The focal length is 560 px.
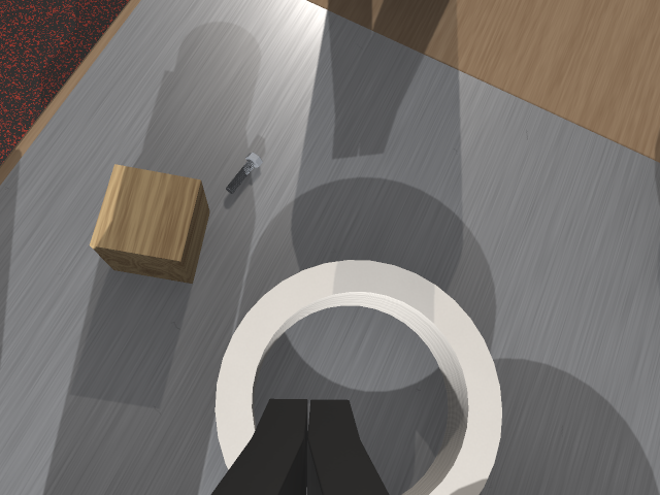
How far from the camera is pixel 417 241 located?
23.9 cm

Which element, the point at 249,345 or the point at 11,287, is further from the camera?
the point at 11,287

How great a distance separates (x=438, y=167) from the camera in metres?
0.252

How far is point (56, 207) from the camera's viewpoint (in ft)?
0.747

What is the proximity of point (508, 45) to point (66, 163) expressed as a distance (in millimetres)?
215

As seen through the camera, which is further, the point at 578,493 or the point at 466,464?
the point at 578,493

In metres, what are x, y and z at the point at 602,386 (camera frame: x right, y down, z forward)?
(0.112, 0.057, 0.228)

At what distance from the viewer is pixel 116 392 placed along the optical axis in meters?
0.208

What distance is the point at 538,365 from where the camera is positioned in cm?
22.8

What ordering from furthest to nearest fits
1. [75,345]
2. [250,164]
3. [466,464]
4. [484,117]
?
[484,117], [250,164], [75,345], [466,464]

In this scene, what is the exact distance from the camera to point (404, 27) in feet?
0.901

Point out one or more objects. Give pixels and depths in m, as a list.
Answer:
- bolt [244, 171]: 0.236 m
- cube [152, 224]: 0.197 m

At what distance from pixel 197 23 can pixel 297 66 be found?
0.170ft

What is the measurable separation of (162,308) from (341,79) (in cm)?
13.2

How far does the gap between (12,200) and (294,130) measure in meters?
0.121

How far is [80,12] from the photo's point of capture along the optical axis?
3.980 ft

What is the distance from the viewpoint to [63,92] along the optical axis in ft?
0.804

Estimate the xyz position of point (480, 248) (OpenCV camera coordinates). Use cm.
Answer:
(6.5, 0.0, 24.1)
